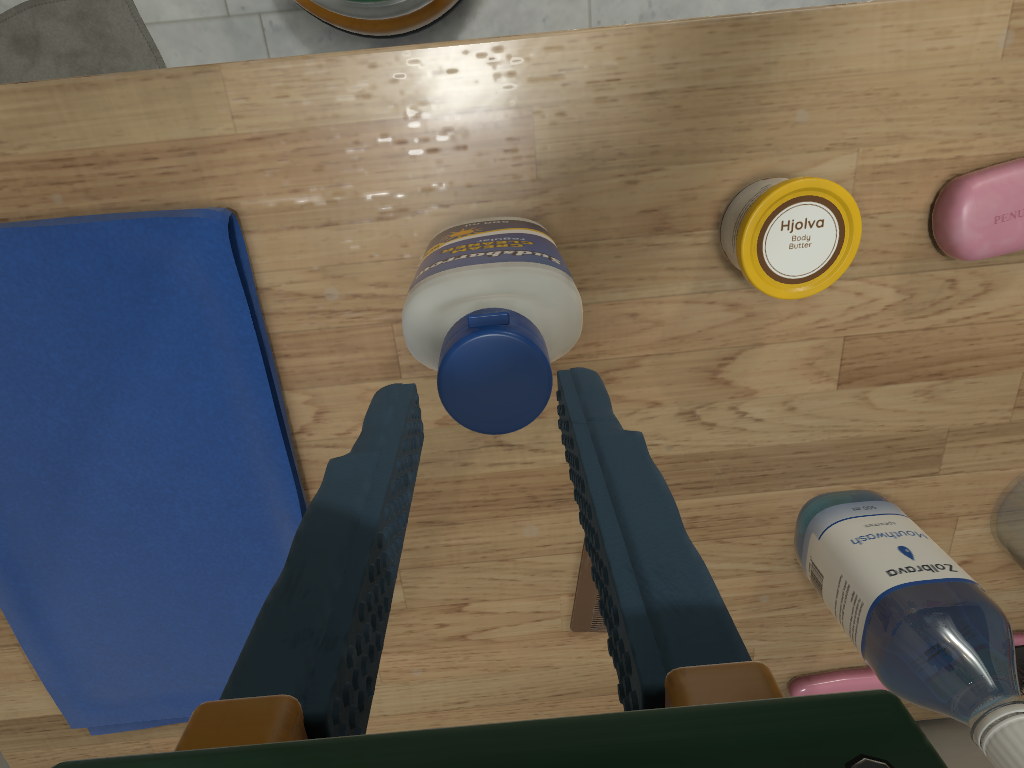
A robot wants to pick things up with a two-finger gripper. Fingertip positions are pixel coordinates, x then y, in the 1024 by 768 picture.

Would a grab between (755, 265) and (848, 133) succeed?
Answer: No

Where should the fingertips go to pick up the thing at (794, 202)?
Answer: [[741, 296], [815, 159]]

